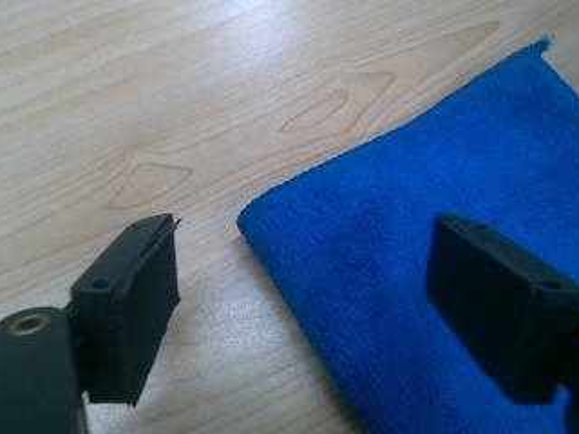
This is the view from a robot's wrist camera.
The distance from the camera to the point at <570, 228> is 0.142 m.
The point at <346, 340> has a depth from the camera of 0.095 m.
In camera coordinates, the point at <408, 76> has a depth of 0.176 m.
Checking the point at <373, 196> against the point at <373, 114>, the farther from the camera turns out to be the point at <373, 114>.
